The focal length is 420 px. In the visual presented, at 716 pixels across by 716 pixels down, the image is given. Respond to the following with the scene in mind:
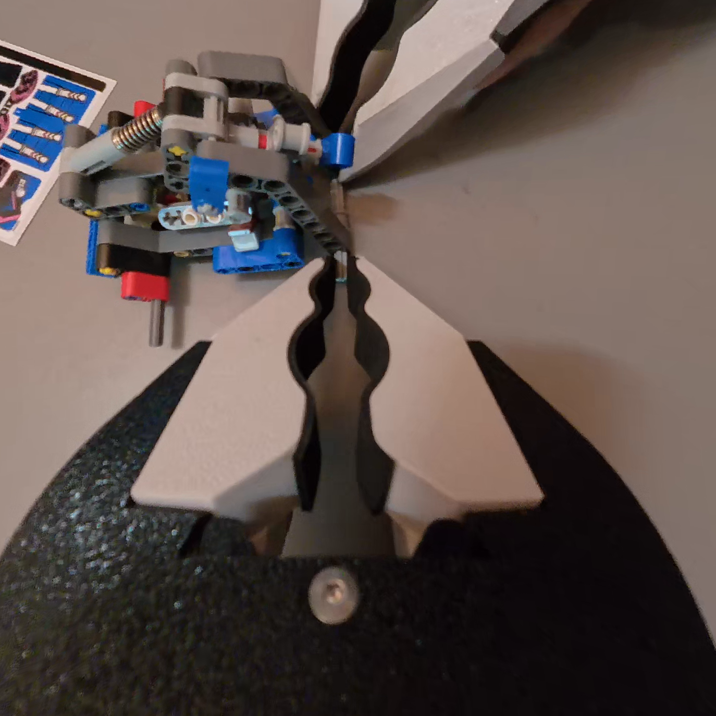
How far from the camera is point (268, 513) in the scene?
7.3 cm

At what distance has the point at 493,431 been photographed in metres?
0.079

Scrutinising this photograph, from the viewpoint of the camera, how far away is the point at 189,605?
52 mm

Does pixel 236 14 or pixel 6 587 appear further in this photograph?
pixel 236 14

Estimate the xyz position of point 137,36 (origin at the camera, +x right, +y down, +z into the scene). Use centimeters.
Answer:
(-9.5, -14.0, 15.9)

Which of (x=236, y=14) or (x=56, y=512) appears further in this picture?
(x=236, y=14)

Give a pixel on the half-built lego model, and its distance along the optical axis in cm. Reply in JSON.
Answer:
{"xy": [195, 179], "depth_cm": 8.9}

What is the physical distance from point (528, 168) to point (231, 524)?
0.515ft

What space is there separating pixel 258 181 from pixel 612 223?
0.424 ft

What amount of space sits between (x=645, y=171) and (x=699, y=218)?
2.5cm

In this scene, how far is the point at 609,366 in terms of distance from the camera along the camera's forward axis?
14.8 cm

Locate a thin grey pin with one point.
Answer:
[340, 258]

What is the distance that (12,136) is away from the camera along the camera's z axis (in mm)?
154

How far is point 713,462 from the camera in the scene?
0.145 m

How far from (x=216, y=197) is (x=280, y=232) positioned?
0.034m

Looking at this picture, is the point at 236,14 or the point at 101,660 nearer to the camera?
the point at 101,660

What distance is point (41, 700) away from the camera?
45mm

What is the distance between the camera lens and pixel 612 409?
0.147 meters

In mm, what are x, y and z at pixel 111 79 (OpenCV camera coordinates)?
(-103, -118, 157)
